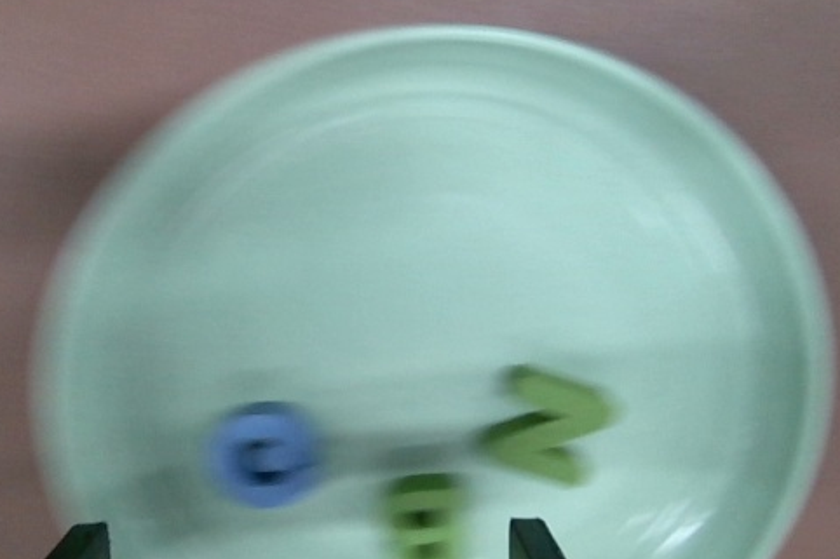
the 3d offset from hand to the blue letter at (260,453) in hand frame
Answer:
The fingertips will meet the blue letter at (260,453) after a gripper-frame move of 16 mm left, 8 mm up and 33 mm forward.
